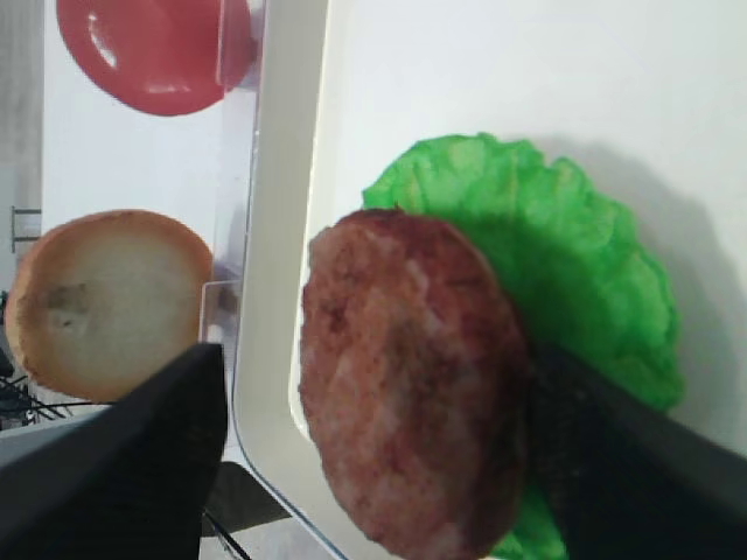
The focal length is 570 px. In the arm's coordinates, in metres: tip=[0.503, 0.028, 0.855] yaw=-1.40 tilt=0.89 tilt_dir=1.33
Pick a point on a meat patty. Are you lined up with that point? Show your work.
Meat patty: at (413, 347)
Going straight down, the gripper lands at: (410, 370)
Offset right in the picture ≈ 0.000 m
Offset up in the picture ≈ 0.005 m
Picture right, in the arm's axes = (cos(yaw), sin(yaw)) = (cos(-1.40), sin(-1.40)) = (0.170, -0.985)
Picture up, in the arm's axes = (-sin(yaw), cos(yaw)) = (0.985, 0.170)
Move = offset right · picture right + offset up · picture up = 0.000 · (0.170, -0.985) + 0.005 · (0.985, 0.170) = (0.005, 0.001) m
Target = tip + move = (0.503, 0.028) + (0.005, 0.001) = (0.508, 0.029) m
Distance to move = √(0.005² + 0.001²) = 0.005 m
Lined up (within 0.02 m)? 0.005 < 0.02, so yes
